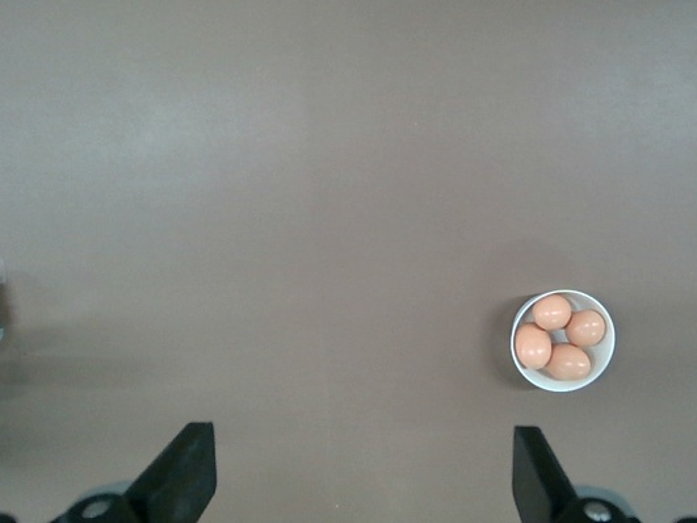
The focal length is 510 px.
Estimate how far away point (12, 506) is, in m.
0.634
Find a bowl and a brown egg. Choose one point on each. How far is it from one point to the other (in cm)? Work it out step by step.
Bowl: at (580, 301), depth ≈ 59.3 cm
Brown egg: at (532, 341), depth ≈ 57.4 cm
Offset in the image plane ≈ 7.5 cm
Depth offset = 59.3 − 57.4 = 1.9 cm
Distance = √(offset in the image plane² + depth offset²) = √(7.5² + 1.9²) = 7.7 cm
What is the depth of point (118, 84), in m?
0.578
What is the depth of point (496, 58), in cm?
57.8
